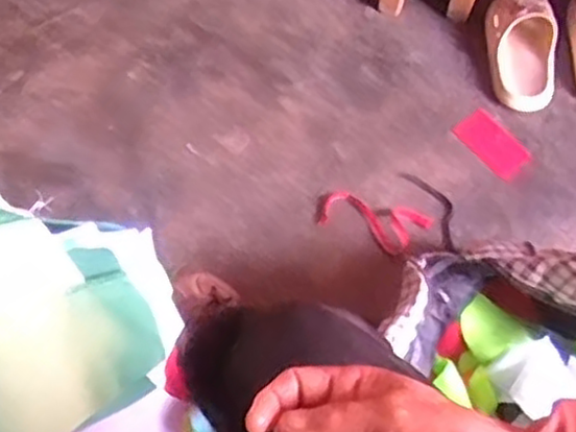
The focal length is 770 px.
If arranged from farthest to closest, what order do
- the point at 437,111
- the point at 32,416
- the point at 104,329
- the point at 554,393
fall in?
the point at 437,111
the point at 554,393
the point at 104,329
the point at 32,416

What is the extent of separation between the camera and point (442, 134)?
104.9cm

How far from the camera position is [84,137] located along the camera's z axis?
1046 millimetres

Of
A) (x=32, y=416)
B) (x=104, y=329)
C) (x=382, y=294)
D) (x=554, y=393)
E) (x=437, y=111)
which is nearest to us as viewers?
(x=32, y=416)

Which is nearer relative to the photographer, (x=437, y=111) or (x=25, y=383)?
(x=25, y=383)

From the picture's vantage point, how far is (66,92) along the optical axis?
1.08 meters

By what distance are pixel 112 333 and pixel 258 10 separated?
2.922ft

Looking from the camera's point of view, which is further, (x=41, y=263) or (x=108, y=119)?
(x=108, y=119)

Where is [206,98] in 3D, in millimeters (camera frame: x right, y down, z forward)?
(-117, -168, 1088)

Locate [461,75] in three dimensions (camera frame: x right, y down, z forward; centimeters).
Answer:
(25.3, -20.5, 111.4)

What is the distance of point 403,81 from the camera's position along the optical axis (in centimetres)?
111.5

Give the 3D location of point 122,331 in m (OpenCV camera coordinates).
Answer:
(-0.083, 0.058, 0.385)

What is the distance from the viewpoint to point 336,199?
1001 mm

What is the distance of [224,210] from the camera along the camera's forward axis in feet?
3.28

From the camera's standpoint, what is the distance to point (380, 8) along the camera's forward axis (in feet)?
3.85

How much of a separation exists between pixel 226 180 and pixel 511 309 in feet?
1.30

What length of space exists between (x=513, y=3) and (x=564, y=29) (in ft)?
0.27

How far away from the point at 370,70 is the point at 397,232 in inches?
10.92

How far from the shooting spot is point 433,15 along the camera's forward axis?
3.820ft

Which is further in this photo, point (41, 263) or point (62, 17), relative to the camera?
point (62, 17)

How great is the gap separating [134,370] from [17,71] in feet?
2.73

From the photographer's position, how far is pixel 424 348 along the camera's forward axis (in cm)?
81.8

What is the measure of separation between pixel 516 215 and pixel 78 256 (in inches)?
28.87
